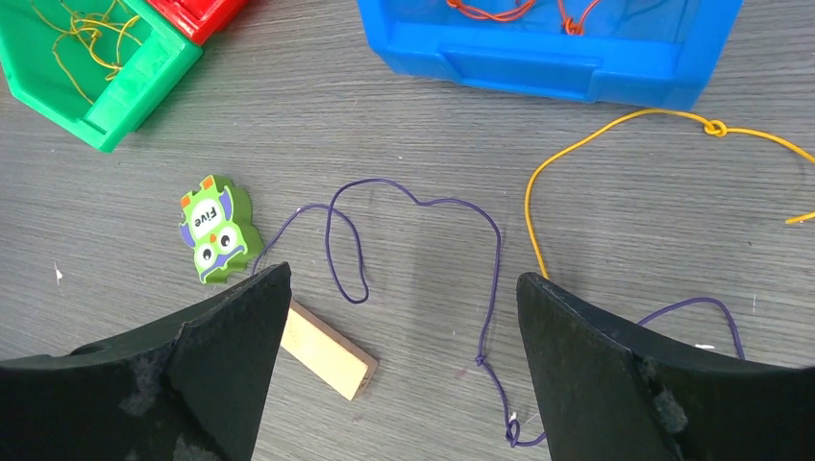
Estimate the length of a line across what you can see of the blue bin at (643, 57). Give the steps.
Real size: about 14.8 cm
Edge pixels: (379, 55), (719, 55)
Size in pixels = 719 - 379 = 340 px
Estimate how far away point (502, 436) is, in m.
0.221
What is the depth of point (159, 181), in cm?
34.7
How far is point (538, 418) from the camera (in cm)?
21.5
